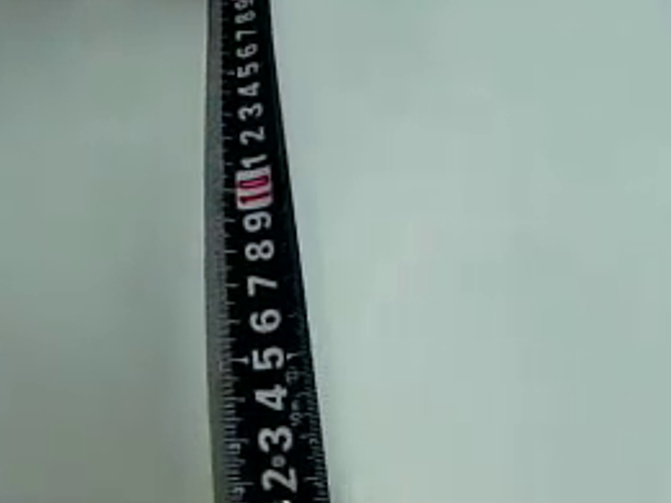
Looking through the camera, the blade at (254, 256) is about 5.7 in away.
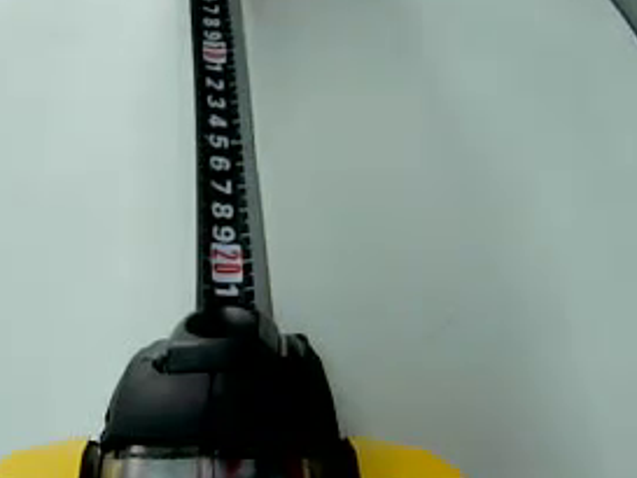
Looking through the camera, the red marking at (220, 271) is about 6.5 in away.
